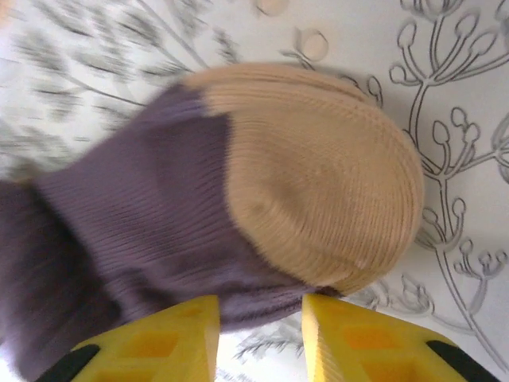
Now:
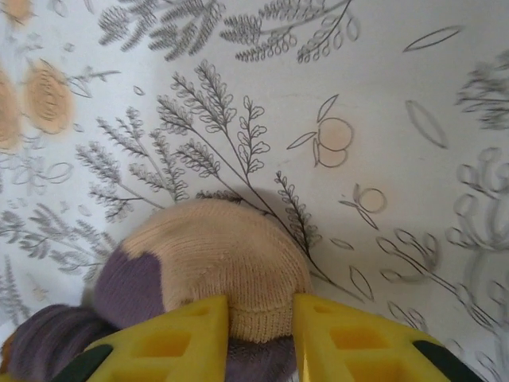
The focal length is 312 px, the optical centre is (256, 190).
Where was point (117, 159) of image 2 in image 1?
[61, 46]
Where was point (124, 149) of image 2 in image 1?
[67, 32]
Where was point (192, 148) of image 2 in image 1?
[134, 18]
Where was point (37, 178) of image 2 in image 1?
out of view
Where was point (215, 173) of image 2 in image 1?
[158, 44]
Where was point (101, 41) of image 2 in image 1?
out of view
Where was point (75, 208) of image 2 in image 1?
[25, 113]
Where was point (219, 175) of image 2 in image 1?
[162, 45]
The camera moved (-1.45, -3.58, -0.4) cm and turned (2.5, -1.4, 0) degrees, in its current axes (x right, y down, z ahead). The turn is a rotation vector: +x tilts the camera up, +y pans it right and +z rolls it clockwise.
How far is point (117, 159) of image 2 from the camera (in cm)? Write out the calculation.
Match in image 1: (61, 46)
Lens distortion: small
Corrected for the turn = (61, 46) rotated by (-2.5, 1.4, 0) degrees = (75, 64)
Disparity in y = 64 - 159 = -95 px
Pixels from centre = 64 - 190 = -126 px
Depth = (focal length * move down - pixels from centre * move ahead) / disparity = (312 * (-3.58) - (-126) * (-0.4)) / (-95) = (-1116.96 - 50.4) / (-95) = -1167.36 / (-95) = 12.3 cm
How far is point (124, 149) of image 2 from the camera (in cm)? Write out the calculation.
Match in image 1: (67, 32)
Lens distortion: small
Corrected for the turn = (67, 32) rotated by (-2.5, 1.4, 0) degrees = (81, 51)
Disparity in y = 51 - 149 = -98 px
Pixels from centre = 51 - 190 = -139 px
Depth = (focal length * move down - pixels from centre * move ahead) / disparity = (312 * (-3.58) - (-139) * (-0.4)) / (-98) = (-1116.96 - 55.6) / (-98) = -1172.56 / (-98) = 12.0 cm
